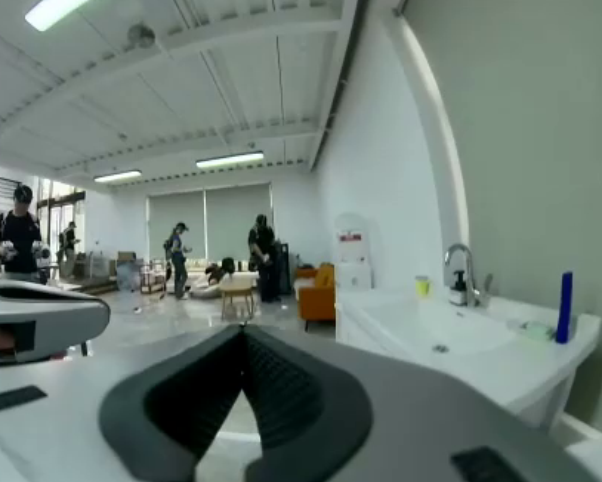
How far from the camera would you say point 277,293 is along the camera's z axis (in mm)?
4550

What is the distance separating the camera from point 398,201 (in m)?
1.578

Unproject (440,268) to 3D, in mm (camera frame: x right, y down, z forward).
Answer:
(749, 155, 1172)

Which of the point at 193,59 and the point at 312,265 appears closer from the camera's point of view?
the point at 193,59

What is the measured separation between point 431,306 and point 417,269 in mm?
414

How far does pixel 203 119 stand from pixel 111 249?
3422 millimetres

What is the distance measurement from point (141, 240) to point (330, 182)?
3858mm

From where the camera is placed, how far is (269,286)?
4443 mm

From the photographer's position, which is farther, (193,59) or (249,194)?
(249,194)

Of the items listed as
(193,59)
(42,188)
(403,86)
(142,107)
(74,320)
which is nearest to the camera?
(74,320)

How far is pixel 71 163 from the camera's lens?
2701mm

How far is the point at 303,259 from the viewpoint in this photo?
463.3 centimetres

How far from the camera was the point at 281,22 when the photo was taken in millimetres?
1253

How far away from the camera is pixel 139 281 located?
153.49 inches

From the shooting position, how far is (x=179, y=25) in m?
1.128

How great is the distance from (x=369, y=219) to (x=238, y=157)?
234.1 centimetres

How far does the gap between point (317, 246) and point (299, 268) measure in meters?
0.577

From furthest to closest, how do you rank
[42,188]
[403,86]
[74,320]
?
[42,188] → [403,86] → [74,320]

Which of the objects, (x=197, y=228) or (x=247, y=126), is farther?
(x=197, y=228)

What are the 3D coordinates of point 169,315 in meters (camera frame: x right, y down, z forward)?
(-2.056, 1.279, 3.122)

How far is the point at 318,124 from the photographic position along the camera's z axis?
3.226 meters

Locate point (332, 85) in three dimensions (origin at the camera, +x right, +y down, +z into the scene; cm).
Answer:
(42.2, -167.9, 214.6)

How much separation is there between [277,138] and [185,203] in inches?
90.02
